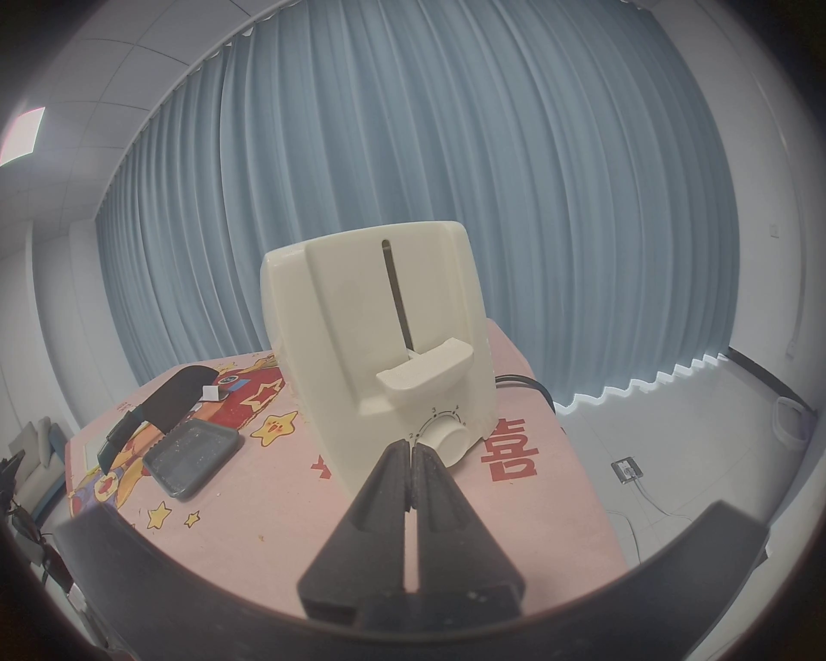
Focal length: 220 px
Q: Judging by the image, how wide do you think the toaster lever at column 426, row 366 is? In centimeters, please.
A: 2.2 centimeters
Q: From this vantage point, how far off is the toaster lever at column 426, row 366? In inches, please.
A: 4.2 inches
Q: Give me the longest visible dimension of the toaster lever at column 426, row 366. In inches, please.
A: 1.9 inches
